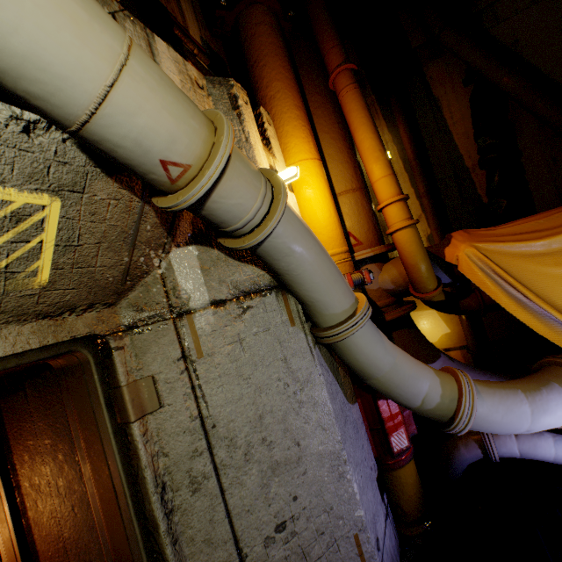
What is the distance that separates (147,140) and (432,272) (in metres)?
2.79

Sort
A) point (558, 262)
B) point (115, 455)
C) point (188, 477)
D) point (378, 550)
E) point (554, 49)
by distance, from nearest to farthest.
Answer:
point (115, 455)
point (188, 477)
point (378, 550)
point (558, 262)
point (554, 49)

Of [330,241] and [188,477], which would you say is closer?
[188,477]

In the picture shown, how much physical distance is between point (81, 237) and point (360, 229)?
9.21 ft

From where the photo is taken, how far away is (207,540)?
5.04 ft

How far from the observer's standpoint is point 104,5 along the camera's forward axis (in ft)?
4.33

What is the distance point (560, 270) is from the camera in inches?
98.1

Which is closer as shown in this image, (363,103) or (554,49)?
(363,103)

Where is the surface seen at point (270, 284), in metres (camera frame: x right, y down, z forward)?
(-0.07, 0.02, 1.95)

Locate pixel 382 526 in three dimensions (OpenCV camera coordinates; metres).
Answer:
(0.80, 1.94, 2.22)

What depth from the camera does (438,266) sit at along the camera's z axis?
3.03m

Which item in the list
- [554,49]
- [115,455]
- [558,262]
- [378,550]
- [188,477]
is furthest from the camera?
[554,49]

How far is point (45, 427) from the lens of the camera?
1814 millimetres

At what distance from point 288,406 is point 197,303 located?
902mm

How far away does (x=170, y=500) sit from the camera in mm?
1492

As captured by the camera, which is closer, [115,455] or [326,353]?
[115,455]

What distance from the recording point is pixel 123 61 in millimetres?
804

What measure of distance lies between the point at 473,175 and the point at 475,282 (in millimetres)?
2005

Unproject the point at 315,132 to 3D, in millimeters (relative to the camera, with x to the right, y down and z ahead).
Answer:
(419, -1797, 3393)

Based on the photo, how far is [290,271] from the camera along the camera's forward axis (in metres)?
1.69

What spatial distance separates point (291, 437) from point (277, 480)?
253mm

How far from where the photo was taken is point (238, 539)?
5.25 feet

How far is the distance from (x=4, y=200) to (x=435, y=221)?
4.24 meters
